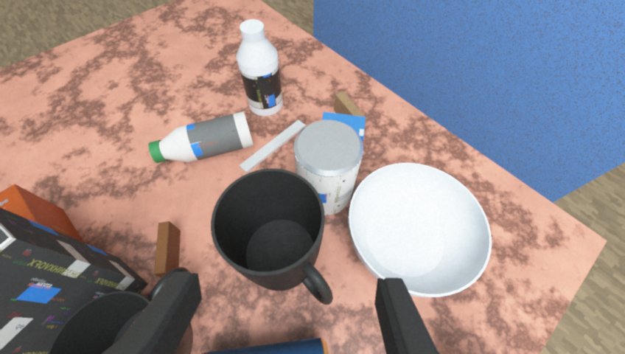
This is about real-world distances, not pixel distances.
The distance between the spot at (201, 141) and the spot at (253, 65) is 12.3 centimeters.
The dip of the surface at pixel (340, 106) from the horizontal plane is 89°.
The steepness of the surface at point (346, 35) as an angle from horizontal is 90°.
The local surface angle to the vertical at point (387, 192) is 43°.
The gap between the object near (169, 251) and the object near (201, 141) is 9.2 centimeters.
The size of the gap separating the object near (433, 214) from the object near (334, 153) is 0.7 centimeters.
